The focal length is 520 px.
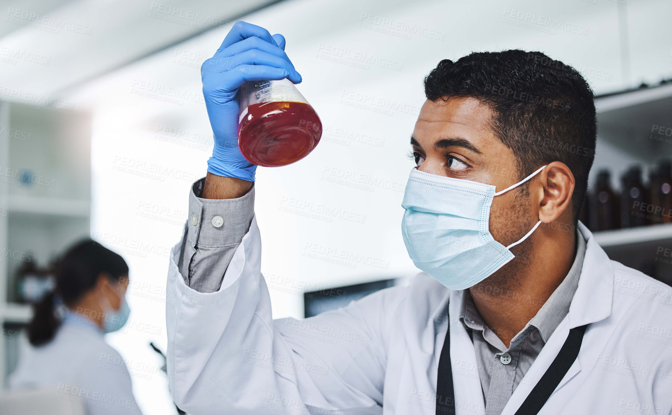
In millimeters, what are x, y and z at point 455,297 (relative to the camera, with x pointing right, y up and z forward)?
(313, -236, 1355)

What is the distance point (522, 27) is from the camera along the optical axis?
2787 mm

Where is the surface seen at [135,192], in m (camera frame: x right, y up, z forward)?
(-1.60, 0.12, 4.11)

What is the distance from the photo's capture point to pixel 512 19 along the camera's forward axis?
2.73m

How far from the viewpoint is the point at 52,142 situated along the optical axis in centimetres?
320

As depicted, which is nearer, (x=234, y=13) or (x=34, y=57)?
(x=234, y=13)

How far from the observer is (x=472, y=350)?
124 cm

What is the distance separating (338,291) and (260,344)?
1.71 meters

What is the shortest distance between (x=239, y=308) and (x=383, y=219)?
2.37 meters

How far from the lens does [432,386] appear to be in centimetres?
122

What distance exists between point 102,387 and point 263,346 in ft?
4.46

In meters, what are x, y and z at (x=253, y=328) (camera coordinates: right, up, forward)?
(-0.18, -0.26, 1.12)

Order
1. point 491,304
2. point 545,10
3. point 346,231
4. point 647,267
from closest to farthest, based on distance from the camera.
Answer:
point 491,304 → point 647,267 → point 545,10 → point 346,231

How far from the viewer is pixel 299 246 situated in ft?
12.1

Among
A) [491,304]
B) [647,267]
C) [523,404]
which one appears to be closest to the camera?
[523,404]

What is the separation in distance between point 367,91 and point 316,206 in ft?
2.85

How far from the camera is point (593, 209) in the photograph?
2.03 metres

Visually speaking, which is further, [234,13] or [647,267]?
[234,13]

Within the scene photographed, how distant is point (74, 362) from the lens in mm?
2211

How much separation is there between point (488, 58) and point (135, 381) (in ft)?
12.3

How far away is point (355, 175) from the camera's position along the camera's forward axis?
138 inches

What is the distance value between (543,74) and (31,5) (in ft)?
9.63

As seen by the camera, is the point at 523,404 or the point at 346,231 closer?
the point at 523,404
